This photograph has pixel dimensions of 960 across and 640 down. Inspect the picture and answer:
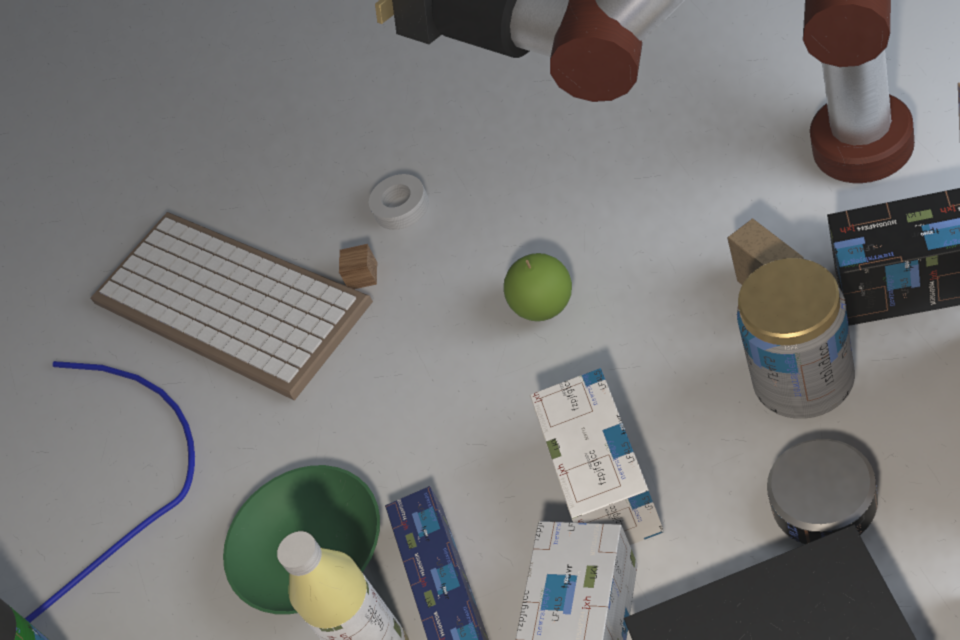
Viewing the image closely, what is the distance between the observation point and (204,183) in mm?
1635

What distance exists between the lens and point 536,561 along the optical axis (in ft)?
3.759

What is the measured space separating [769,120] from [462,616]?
603 mm

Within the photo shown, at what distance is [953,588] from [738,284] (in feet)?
1.160

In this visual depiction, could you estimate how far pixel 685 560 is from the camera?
118.7 centimetres

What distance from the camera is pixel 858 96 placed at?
130.4 cm

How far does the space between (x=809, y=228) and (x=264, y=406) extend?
0.547 meters

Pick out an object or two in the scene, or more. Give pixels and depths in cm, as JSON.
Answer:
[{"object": "keyboard", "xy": [233, 303], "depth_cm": 148.4}]

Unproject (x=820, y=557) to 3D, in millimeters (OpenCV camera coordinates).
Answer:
(254, 177, 1084)

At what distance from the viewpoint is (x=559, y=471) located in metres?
1.187

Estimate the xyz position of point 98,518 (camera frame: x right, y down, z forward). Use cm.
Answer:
(-36.4, 19.0, 138.7)

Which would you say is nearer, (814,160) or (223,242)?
(814,160)

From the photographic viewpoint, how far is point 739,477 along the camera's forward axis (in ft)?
4.000

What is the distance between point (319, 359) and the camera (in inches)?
55.65

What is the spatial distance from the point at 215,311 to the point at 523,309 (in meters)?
0.340

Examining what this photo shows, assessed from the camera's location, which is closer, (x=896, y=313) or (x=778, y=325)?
(x=778, y=325)

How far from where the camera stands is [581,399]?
4.016 ft

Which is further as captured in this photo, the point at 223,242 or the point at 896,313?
the point at 223,242
